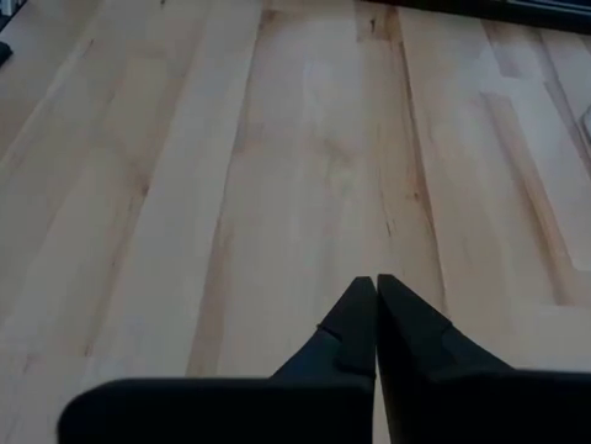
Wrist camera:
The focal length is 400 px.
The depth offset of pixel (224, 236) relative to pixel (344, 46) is -124mm.
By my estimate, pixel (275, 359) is 204mm from the camera.
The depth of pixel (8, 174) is 258mm.
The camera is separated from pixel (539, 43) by 403mm.
